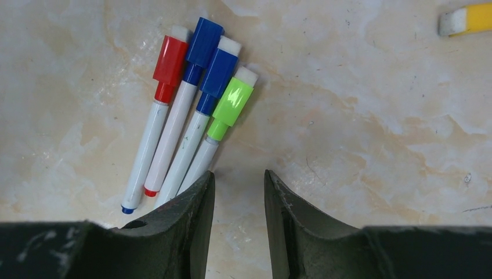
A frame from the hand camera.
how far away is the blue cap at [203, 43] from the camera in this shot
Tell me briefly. The distance between the lens and the blue cap at [203, 43] is 5.0 inches.
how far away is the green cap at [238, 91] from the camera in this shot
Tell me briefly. The distance between the lens and the green cap at [238, 91] is 5.2 inches.
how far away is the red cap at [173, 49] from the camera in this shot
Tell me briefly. The distance between the lens and the red cap at [173, 49] is 5.0 inches.
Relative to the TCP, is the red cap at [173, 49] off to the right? no
